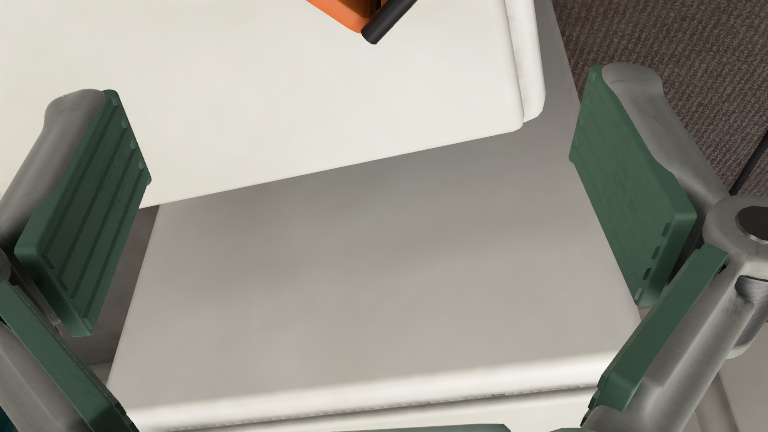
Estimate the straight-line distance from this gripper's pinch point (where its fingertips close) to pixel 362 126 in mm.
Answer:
348

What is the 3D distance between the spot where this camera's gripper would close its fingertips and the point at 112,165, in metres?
0.050

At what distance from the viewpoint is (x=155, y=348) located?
974 mm

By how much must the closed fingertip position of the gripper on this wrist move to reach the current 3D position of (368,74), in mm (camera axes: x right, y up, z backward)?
(-5, 80, -305)

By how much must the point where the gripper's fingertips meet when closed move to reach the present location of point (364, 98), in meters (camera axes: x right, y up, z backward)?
(-0.009, 0.067, -0.323)

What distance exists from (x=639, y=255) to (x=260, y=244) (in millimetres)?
968

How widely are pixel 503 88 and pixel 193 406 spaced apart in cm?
67.9

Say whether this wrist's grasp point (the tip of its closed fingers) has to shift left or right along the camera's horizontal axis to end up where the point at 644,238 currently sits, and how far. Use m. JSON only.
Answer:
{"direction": "right", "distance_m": 0.050}

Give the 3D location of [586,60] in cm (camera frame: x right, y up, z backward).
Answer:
(48.2, 37.0, -147.2)

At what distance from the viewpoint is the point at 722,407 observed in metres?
1.983

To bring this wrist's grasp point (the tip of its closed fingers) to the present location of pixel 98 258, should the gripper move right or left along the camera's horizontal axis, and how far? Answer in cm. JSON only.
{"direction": "left", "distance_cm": 4.7}

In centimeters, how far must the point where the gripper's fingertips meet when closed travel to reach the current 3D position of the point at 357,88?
32.4

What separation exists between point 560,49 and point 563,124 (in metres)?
0.192

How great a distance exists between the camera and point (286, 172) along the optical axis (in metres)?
0.522

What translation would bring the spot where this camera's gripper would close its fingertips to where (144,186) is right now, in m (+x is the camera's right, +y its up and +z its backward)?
(-0.047, -0.014, -0.002)

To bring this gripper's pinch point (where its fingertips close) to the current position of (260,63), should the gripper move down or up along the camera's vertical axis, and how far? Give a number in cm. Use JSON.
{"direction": "up", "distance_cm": 8.6}

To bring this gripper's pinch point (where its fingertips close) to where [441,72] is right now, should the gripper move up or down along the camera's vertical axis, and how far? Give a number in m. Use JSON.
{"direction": "up", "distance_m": 0.081}

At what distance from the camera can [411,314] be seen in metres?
0.874

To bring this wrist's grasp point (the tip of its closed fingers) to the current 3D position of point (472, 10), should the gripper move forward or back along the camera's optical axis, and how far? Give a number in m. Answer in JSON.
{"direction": "forward", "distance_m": 0.264}

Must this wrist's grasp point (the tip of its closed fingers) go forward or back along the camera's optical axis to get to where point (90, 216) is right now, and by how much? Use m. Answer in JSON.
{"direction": "back", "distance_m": 0.023}
